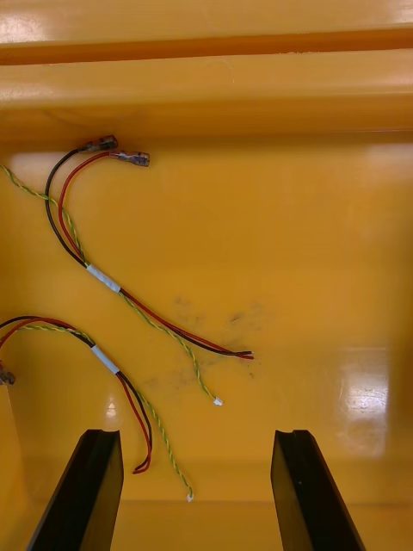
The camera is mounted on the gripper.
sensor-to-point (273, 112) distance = 14.4 centimeters.
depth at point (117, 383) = 23.2 centimeters.
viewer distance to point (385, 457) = 24.3 centimeters.
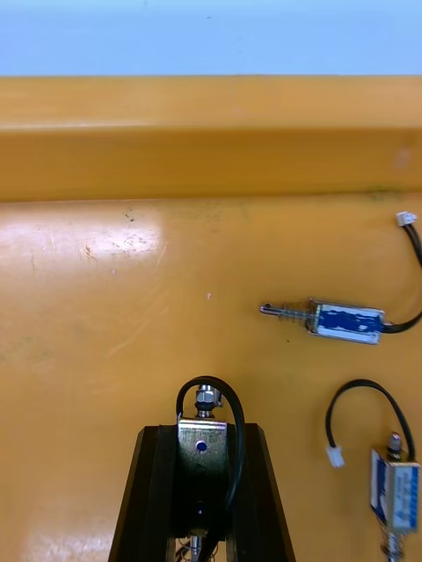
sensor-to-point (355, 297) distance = 16.2 centimeters.
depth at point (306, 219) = 16.1 centimeters.
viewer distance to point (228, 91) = 9.3 centimeters.
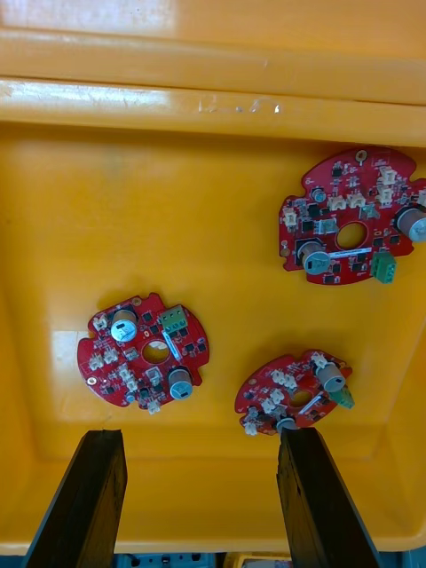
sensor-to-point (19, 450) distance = 26.9 centimeters.
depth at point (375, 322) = 25.3 centimeters.
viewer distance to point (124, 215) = 21.3 centimeters.
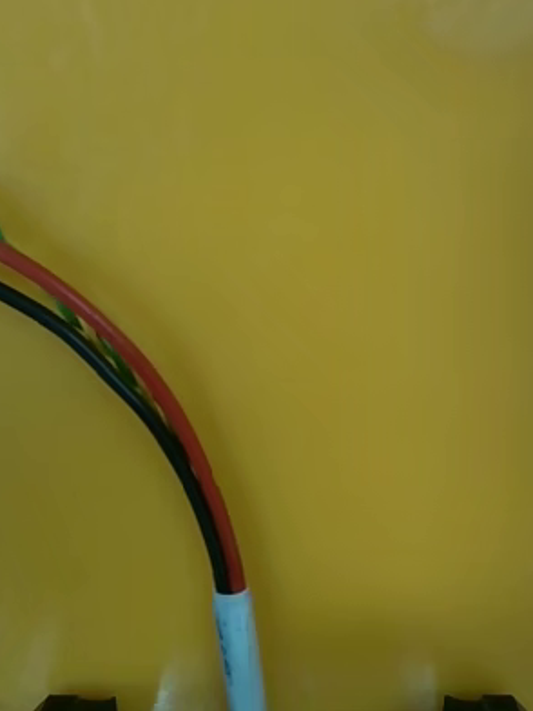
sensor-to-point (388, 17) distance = 7.4 centimeters.
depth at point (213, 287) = 8.2 centimeters.
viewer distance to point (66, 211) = 8.0 centimeters.
